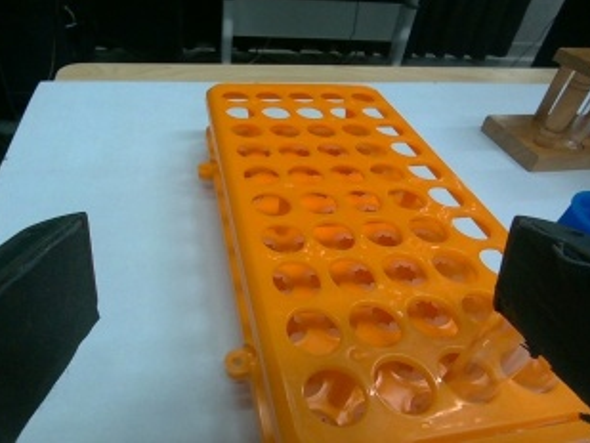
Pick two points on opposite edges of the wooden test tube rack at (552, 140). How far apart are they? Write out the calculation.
Physical size ≈ 9.5 cm
Edge pixels: (570, 48), (570, 168)
Size in pixels = 168 - 48 = 120 px
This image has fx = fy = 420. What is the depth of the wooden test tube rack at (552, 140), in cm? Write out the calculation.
Distance from the camera = focal length · physical size / size in pixels = 420 · 9.5 / 120 = 33.2 cm
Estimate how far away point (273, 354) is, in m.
0.13
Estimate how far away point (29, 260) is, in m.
0.07
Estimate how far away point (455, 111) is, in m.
0.40
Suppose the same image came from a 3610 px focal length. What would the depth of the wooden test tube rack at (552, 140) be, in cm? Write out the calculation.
Distance from the camera = focal length · physical size / size in pixels = 3610 · 9.5 / 120 = 285.8 cm
